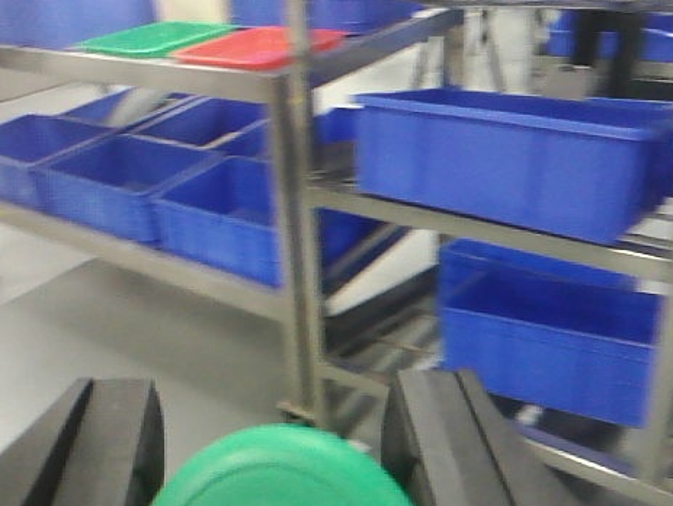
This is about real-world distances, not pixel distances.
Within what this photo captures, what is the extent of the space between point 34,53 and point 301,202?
2.666ft

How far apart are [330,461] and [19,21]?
6.171 feet

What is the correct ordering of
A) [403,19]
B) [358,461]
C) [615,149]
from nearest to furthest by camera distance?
[358,461]
[615,149]
[403,19]

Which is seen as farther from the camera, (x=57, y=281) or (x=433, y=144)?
(x=57, y=281)

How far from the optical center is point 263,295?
5.085 feet

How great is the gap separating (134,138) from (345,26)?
0.84 meters

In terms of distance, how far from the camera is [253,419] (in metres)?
1.76

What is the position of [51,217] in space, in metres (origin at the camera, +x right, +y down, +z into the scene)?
(-0.808, -0.101, 1.987)

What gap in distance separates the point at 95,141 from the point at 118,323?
0.56m

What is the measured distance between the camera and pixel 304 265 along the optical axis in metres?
1.41

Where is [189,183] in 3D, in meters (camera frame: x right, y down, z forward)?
(-0.375, -0.176, 1.809)

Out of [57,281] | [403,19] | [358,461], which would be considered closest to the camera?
[358,461]

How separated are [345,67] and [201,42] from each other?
0.34m

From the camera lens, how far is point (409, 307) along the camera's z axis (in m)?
1.83

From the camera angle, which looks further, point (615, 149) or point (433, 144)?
point (433, 144)

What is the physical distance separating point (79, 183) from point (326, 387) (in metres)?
0.85

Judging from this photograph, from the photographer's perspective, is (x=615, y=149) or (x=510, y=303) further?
(x=510, y=303)

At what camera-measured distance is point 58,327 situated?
2181mm

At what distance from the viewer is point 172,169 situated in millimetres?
2079

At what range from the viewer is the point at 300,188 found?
133.9 cm

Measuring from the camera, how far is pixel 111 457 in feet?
0.30

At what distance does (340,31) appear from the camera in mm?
1553

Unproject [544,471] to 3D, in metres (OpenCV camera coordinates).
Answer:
(0.025, 0.027, 0.091)
